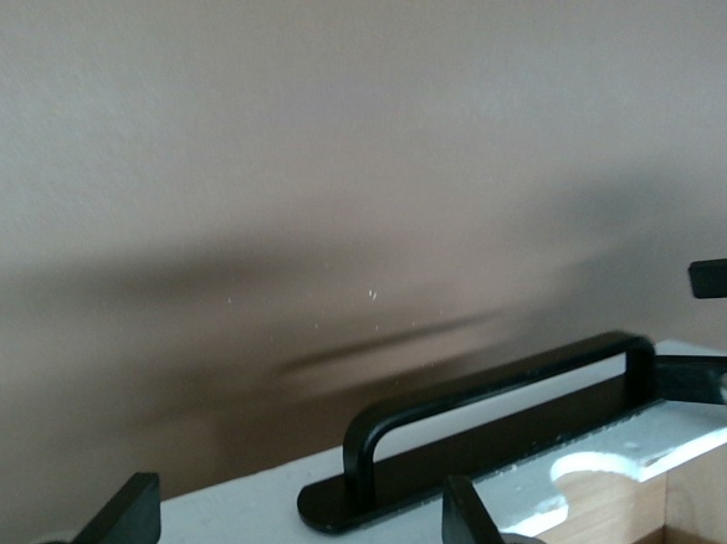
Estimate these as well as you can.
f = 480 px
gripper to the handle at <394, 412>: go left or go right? Right.
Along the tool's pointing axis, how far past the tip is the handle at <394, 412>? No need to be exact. 0.03 m.
